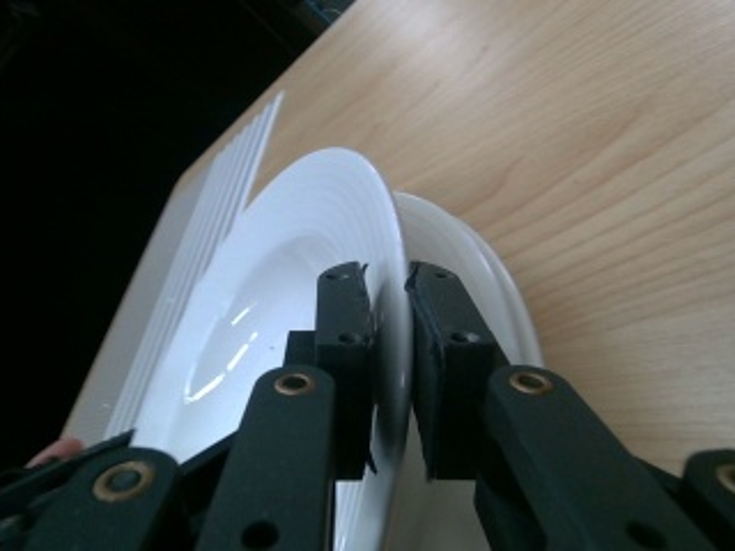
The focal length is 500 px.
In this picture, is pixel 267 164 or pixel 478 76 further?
pixel 267 164

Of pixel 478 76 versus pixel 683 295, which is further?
pixel 478 76

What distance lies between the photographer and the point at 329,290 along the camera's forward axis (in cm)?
9.6

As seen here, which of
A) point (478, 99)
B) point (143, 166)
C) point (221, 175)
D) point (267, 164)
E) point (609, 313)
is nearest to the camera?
point (609, 313)

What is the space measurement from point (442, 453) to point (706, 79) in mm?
161

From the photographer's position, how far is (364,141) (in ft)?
1.082

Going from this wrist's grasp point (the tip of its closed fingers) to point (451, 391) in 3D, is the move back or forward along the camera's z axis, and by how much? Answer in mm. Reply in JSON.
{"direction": "back", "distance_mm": 35}

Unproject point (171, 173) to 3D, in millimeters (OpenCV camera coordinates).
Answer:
(-589, -306, 1460)

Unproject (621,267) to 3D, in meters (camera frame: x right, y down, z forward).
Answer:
(0.078, -0.002, 0.158)

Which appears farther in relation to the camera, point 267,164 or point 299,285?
point 267,164

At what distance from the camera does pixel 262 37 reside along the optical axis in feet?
4.853

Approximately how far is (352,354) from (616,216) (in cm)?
12.6

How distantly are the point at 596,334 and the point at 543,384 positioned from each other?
3.61 inches

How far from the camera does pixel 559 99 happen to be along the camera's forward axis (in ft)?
0.699

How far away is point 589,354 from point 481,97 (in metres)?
0.154

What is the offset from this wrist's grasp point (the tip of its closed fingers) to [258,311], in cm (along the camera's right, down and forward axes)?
(-5.2, 0.7, 10.6)

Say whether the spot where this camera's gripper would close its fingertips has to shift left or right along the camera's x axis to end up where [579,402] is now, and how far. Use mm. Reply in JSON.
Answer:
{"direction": "right", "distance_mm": 25}

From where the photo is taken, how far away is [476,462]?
80 mm

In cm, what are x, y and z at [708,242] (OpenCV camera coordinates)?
(9.4, -0.9, 14.2)

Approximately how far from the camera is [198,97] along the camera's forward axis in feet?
5.119

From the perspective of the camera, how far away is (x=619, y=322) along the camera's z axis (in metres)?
0.150

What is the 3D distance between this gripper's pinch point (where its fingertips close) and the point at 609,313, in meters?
0.080

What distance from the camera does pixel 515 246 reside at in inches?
7.62

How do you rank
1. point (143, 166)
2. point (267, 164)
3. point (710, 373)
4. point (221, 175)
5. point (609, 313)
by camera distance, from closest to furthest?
point (710, 373) < point (609, 313) < point (267, 164) < point (221, 175) < point (143, 166)

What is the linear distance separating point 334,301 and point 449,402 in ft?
0.090

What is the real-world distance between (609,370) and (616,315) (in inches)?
0.68

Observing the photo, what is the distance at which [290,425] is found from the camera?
0.209ft
